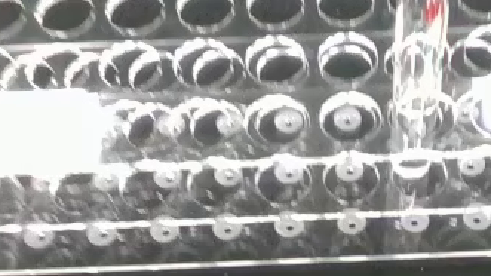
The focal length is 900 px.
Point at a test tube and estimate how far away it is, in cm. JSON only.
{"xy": [422, 34], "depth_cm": 27.8}
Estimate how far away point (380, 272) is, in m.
0.34
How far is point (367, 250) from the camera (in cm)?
34.1
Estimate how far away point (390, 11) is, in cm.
31.1
